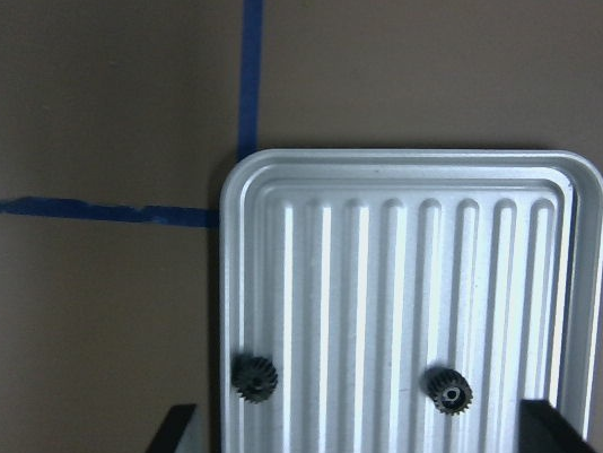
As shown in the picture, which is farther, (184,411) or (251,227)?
(251,227)

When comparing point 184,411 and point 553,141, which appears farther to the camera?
point 553,141

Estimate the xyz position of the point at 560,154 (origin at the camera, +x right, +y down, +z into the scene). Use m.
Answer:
(0.132, -0.037, 0.263)

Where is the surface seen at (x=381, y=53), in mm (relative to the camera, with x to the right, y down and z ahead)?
(41, -89, 268)

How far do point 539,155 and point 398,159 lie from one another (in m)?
0.07

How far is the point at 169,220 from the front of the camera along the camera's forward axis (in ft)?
0.92

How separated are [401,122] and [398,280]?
0.08m

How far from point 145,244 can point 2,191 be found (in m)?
0.08

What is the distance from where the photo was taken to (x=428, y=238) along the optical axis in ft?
0.92

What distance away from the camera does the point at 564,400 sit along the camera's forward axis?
0.29 meters

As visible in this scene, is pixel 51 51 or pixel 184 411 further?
pixel 51 51

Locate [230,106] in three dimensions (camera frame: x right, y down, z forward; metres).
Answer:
(-0.036, -0.062, 0.271)

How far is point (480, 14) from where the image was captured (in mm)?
266

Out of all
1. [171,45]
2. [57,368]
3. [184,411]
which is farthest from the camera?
[57,368]

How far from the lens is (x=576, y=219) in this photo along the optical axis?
0.914 feet

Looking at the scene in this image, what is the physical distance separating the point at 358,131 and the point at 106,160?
132mm

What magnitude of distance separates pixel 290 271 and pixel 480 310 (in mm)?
106

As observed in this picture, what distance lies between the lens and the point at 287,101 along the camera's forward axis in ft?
0.89

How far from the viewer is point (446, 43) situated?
26.8 cm

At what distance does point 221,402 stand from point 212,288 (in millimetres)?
60

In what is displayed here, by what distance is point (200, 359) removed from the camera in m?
0.29

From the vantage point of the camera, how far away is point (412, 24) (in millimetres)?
266

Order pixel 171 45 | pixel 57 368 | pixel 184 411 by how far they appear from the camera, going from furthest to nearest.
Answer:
pixel 57 368 > pixel 171 45 > pixel 184 411
